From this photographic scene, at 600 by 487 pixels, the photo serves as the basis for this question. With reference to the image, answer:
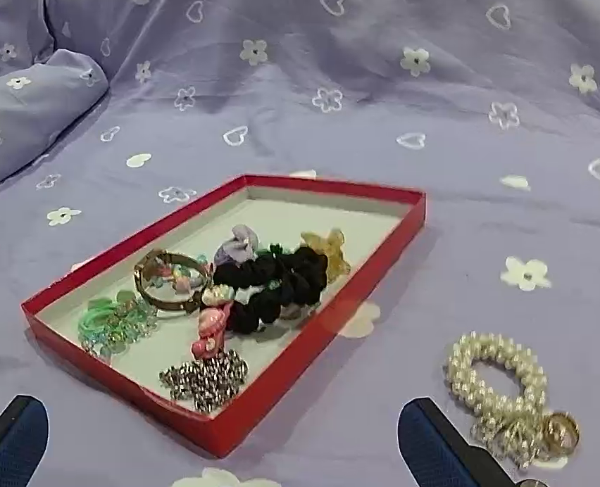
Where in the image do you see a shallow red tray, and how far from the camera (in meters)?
(265, 392), 0.204 meters

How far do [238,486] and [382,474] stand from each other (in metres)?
0.063

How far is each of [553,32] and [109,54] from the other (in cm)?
78.5

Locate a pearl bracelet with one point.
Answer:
[498, 383]

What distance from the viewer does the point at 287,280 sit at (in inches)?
10.67

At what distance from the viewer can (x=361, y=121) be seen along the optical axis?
55.9 cm

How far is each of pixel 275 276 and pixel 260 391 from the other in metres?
0.108

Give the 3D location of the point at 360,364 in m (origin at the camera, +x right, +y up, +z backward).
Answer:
(0.036, -0.068, -0.238)

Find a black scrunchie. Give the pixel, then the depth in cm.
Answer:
(277, 292), 26.7 cm

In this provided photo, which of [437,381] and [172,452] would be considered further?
[437,381]

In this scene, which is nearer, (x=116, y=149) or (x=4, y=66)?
(x=116, y=149)

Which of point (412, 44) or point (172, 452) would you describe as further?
point (412, 44)

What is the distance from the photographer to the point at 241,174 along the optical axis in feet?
1.586

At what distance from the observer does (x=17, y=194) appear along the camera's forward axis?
54.4 cm

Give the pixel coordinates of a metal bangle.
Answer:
(165,288)

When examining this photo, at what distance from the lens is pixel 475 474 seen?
77 millimetres

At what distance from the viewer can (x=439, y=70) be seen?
1.806ft

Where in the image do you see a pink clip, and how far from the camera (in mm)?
[211,333], 250 mm

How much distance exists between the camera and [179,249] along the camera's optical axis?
1.276 feet

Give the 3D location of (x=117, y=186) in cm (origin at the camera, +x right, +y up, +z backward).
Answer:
(-23.3, 7.8, -52.5)

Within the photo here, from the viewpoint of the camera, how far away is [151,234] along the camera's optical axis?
38.8cm

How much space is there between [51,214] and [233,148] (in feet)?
0.838
